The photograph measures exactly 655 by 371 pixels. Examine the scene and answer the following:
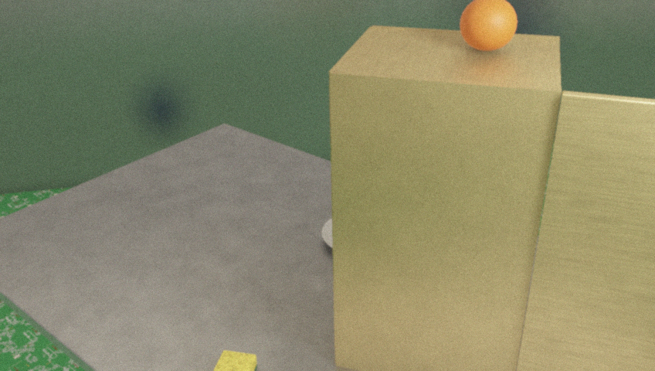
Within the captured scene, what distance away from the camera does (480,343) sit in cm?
100.7

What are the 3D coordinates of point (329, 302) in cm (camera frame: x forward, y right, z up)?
(127.6, 0.4, -23.4)

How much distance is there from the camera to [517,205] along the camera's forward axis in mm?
876

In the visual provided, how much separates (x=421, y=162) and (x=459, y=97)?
0.110 metres

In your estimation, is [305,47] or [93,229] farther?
[305,47]

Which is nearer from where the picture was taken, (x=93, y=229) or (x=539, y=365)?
(x=539, y=365)

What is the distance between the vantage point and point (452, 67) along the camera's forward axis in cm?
87.6

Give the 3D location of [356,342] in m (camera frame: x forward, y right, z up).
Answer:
(1.085, 0.049, -0.267)

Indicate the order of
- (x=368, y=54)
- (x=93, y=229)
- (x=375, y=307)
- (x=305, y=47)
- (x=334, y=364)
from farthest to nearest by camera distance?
(x=305, y=47)
(x=93, y=229)
(x=334, y=364)
(x=375, y=307)
(x=368, y=54)

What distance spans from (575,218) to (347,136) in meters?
0.327

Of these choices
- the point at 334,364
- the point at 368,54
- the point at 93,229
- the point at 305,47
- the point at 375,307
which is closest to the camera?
the point at 368,54

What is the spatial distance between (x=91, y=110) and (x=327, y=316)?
258.6cm

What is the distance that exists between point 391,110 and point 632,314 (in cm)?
43.8

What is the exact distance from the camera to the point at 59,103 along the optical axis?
335.3cm

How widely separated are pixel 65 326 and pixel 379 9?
2.615 meters

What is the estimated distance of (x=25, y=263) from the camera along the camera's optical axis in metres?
1.415

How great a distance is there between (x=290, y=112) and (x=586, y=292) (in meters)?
2.824

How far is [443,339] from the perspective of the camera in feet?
3.364

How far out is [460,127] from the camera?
0.847 m

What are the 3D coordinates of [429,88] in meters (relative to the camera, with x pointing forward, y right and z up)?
(0.834, 0.134, 0.127)

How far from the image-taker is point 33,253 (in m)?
1.449

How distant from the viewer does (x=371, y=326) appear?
1.058m
